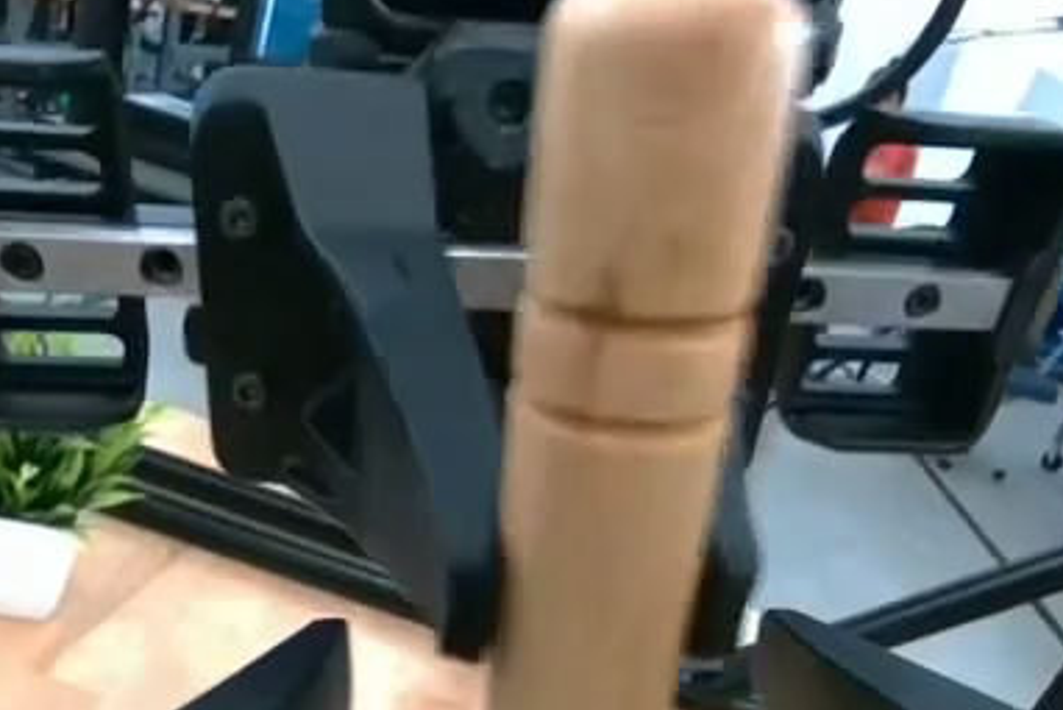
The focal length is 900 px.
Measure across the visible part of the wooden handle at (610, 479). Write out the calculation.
True size: about 1.6 cm
Endpoints: (508, 464), (714, 496)
Size in the image = sqrt((714 - 508)^2 + (496 - 464)^2) = 208 px
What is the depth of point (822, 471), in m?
3.817
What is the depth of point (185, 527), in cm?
60.0
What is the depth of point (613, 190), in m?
0.060
